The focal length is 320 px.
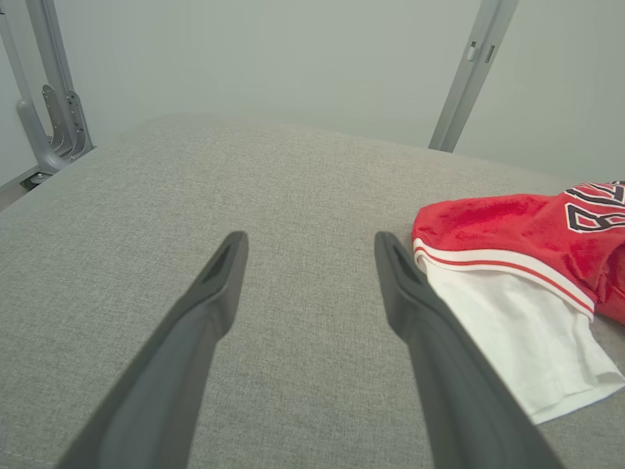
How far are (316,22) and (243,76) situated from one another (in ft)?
0.628

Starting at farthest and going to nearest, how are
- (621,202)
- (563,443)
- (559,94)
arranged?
(559,94) → (621,202) → (563,443)

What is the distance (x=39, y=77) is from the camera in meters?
0.685

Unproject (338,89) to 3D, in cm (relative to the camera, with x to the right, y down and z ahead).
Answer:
(5.8, -31.9, 69.2)

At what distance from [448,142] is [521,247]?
57.3 centimetres

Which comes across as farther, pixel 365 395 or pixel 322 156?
pixel 322 156

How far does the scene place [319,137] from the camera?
1.414ft

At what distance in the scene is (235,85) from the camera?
70.2 cm

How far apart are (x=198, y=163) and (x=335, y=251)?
186mm

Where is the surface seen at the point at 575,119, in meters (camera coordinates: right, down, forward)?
(0.570, -0.249, 0.680)

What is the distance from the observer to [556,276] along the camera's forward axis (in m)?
0.235

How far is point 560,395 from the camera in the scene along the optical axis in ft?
0.664

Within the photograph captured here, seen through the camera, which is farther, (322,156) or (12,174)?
(12,174)

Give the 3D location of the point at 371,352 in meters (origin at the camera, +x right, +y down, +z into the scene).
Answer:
(0.038, 0.076, 0.208)

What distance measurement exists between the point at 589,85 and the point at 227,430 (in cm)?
86.8

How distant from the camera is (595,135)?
69.7 cm

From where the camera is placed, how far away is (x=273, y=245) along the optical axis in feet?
0.850

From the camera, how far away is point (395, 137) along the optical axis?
0.751 meters

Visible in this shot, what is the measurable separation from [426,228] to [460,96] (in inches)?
22.05

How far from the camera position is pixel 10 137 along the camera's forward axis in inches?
24.44

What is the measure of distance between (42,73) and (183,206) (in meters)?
0.751

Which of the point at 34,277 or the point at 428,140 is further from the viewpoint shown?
the point at 428,140

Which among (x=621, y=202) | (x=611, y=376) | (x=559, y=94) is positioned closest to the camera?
(x=611, y=376)
